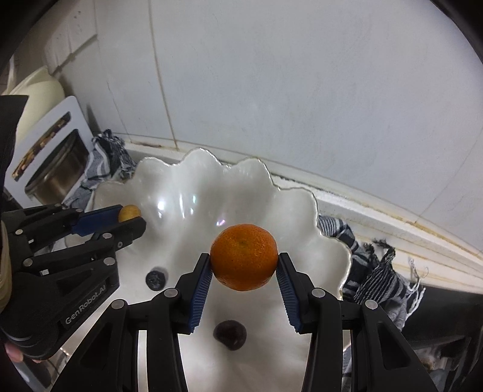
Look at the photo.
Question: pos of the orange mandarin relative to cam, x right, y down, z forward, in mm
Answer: (0, 28, 104)

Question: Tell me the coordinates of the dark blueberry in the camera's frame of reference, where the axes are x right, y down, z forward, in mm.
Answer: (-90, 75, 166)

